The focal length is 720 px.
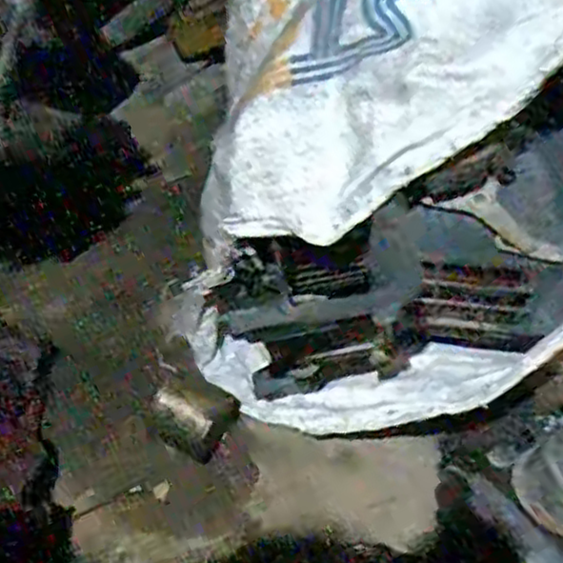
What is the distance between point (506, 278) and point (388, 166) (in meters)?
0.155

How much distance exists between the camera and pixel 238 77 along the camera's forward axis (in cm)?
68.2

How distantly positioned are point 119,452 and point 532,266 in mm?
409

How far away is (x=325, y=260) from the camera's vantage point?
616mm

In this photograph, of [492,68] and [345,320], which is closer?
[492,68]

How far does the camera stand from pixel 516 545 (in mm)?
572

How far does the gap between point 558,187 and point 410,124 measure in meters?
0.132

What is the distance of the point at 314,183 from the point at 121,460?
319mm

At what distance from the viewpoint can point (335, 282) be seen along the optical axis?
631 mm

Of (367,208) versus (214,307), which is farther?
(214,307)

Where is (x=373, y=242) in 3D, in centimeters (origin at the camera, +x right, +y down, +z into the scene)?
(7.7, -3.2, 61.3)

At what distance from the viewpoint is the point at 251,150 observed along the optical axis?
1.977ft

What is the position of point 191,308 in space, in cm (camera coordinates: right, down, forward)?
(-8.2, 2.5, 64.4)

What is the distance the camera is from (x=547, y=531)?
56.7cm

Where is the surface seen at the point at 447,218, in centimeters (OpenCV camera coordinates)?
(13.5, -5.1, 60.4)

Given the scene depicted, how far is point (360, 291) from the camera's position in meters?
0.639

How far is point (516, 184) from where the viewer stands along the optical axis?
0.589 meters

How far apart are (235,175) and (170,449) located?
0.272m

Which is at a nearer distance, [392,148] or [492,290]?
[392,148]

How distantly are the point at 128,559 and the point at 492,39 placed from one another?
21.74 inches

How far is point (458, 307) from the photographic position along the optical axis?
0.645 metres
